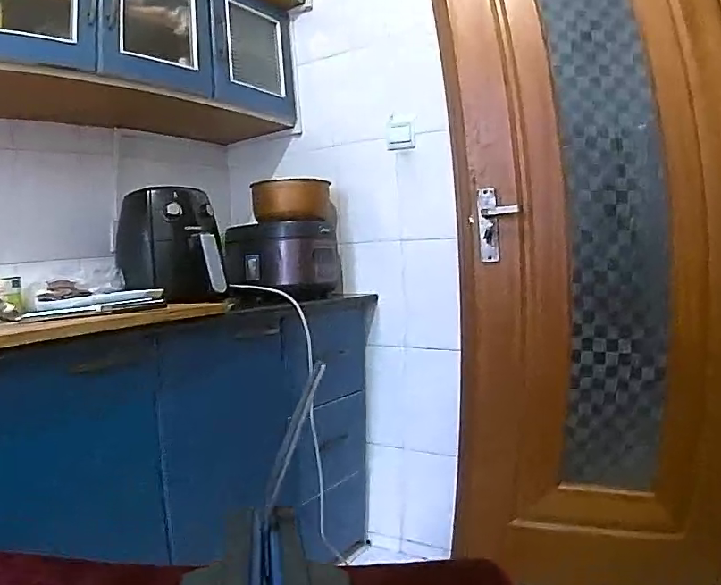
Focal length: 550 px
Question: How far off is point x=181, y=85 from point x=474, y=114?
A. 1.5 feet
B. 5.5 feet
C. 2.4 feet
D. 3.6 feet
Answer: C. 2.4 feet

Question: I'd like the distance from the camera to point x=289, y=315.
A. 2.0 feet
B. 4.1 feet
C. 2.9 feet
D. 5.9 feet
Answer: B. 4.1 feet

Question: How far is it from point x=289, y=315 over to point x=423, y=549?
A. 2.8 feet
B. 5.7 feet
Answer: A. 2.8 feet

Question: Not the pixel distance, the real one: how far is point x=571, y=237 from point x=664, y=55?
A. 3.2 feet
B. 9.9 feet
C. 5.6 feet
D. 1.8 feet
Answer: D. 1.8 feet

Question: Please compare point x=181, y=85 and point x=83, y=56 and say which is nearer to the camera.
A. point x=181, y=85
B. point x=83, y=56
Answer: B. point x=83, y=56

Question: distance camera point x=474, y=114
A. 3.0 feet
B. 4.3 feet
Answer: B. 4.3 feet

